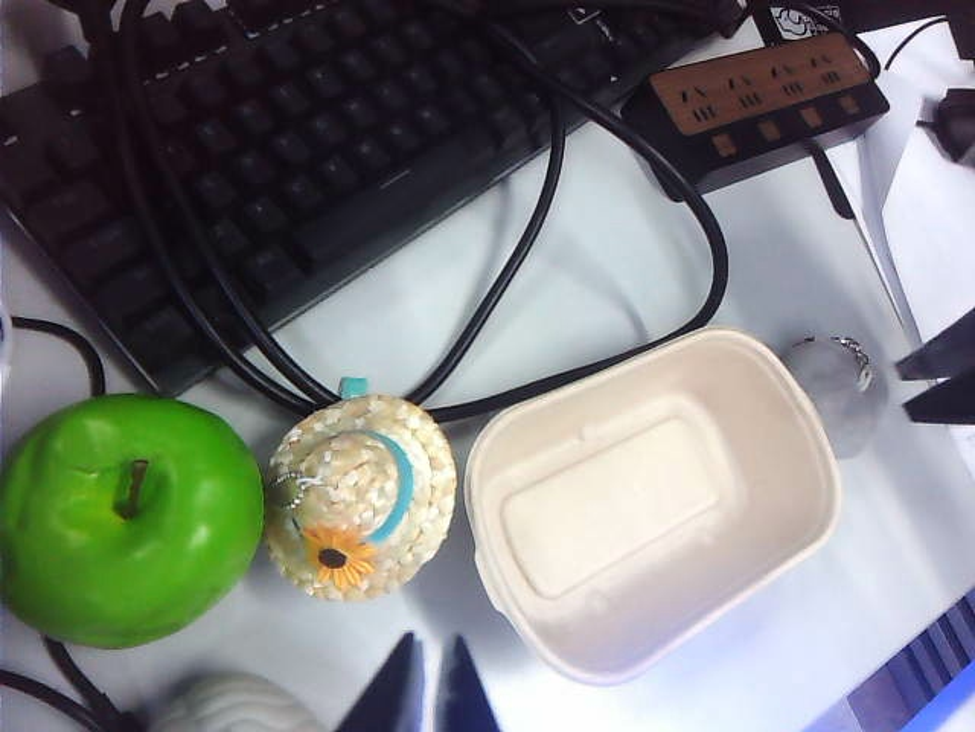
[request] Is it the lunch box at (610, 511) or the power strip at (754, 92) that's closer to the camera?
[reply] lunch box
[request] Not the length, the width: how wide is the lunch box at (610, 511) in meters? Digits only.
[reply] 0.113
